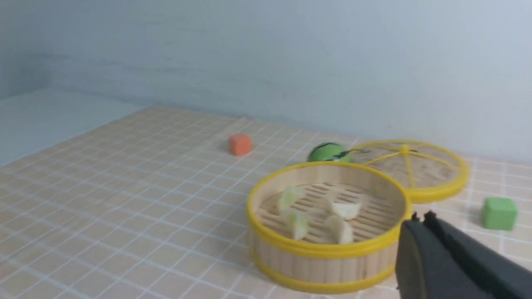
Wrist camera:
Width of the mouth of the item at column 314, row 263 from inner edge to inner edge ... 21.5 centimetres
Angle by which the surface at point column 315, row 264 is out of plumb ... 2°
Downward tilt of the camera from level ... 25°
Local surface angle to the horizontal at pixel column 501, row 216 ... 84°
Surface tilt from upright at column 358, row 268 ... 1°
